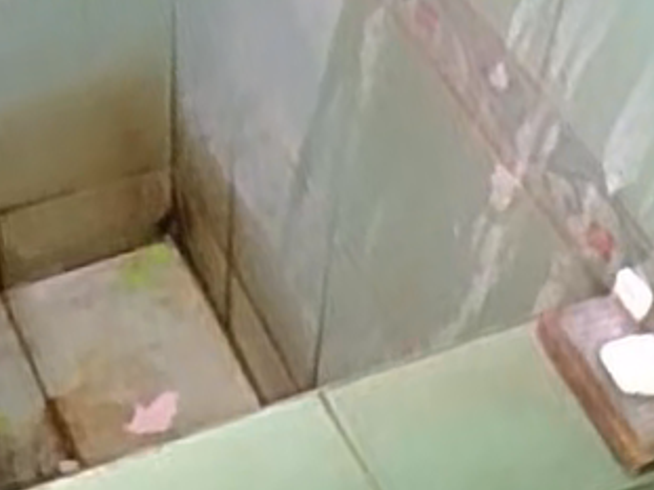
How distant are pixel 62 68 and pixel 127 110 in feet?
0.283

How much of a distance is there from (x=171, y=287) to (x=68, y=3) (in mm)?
361

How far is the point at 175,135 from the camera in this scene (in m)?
1.616

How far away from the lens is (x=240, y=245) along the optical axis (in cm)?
156.2

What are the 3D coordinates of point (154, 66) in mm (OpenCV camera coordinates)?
(-181, -187, 1592)

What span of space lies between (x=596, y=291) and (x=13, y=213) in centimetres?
91.0

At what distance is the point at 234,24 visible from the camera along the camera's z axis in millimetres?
1540

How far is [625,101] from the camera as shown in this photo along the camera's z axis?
2.660 feet

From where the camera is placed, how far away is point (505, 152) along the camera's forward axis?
37.92 inches

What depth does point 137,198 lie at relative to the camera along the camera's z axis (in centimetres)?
167.6

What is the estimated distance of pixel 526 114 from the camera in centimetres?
91.1

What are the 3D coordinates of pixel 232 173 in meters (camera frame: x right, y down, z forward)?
(-0.093, -0.070, 1.489)

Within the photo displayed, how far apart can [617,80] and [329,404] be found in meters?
0.225

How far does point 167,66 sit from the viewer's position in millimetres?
1597

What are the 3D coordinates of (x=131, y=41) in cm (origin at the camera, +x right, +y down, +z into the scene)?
(-20.2, -21.0, 156.9)

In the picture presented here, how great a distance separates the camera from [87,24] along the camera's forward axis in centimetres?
155.0
